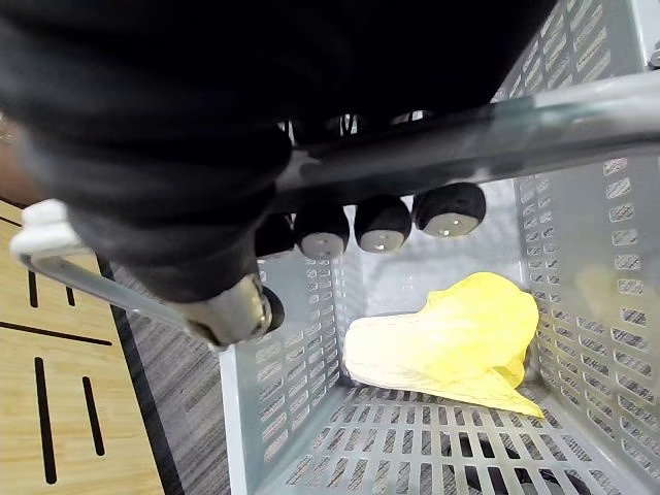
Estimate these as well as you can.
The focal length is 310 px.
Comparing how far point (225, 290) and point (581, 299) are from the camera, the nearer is point (225, 290).
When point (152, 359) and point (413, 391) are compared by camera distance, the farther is point (152, 359).
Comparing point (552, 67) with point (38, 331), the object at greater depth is point (38, 331).
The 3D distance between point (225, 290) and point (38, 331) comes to 40.2 inches.
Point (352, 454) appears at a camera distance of 9.9 inches.
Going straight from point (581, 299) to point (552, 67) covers 6.8 inches.
